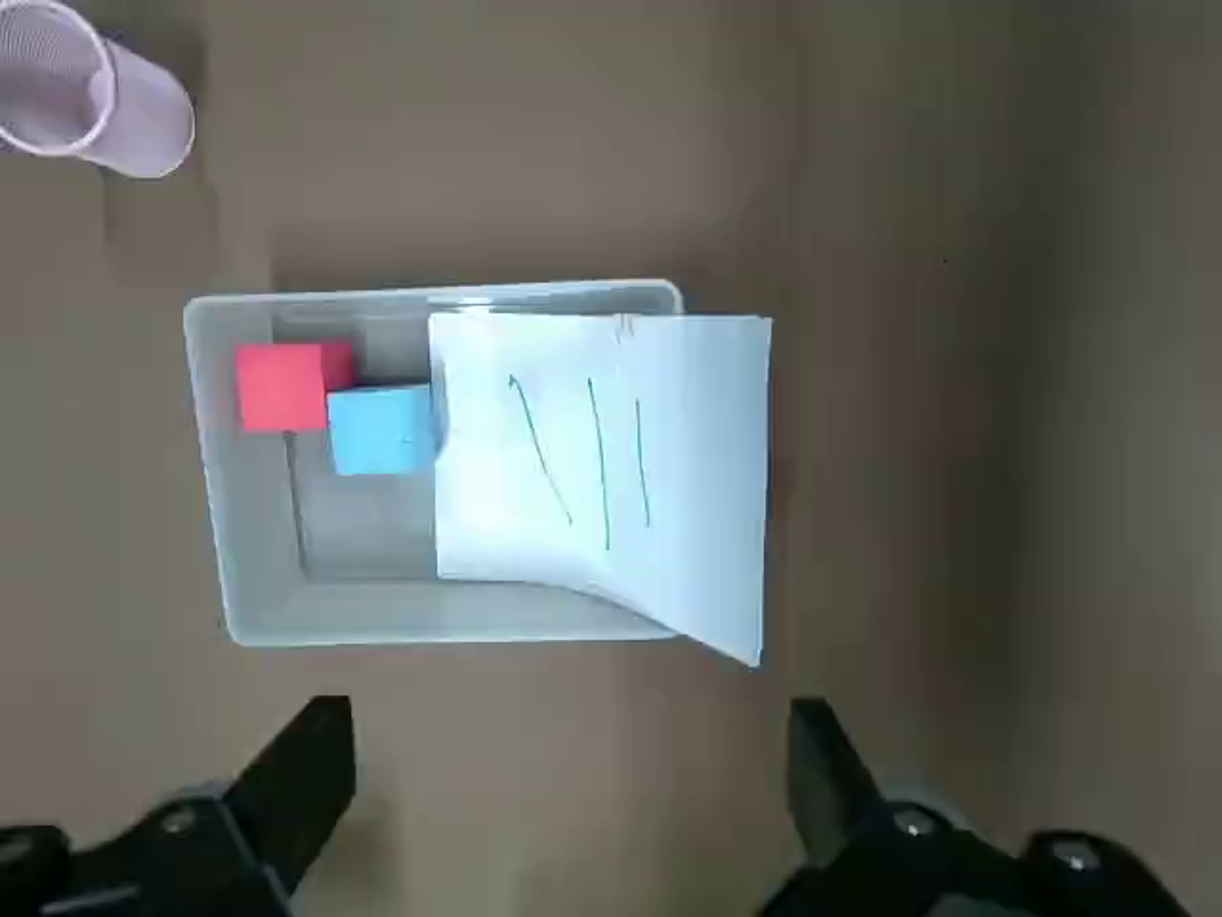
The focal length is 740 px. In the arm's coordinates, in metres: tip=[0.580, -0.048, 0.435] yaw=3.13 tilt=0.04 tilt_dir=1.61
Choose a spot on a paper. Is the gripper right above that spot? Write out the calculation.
Paper: at (604, 459)
Where the gripper would land: (611, 443)
Gap right in the picture ≈ -0.006 m
Gap up in the picture ≈ -0.014 m
Picture right, in the arm's axes = (cos(yaw), sin(yaw)) = (cos(3.13), sin(3.13)) = (-1.000, 0.012)
Picture up, in the arm's axes = (-sin(yaw), cos(yaw)) = (-0.012, -1.000)
Move = gap right × picture right + gap up × picture up = -0.006 × (-1.000, 0.012) + (-0.014) × (-0.012, -1.000) = (0.006, 0.014) m
Goal = tip + move = (0.580, -0.048) + (0.006, 0.014) = (0.586, -0.034) m
Distance to move = √(0.006² + 0.014²) = 0.015 m
Lined up (within 0.02 m)? 0.015 < 0.02, so yes
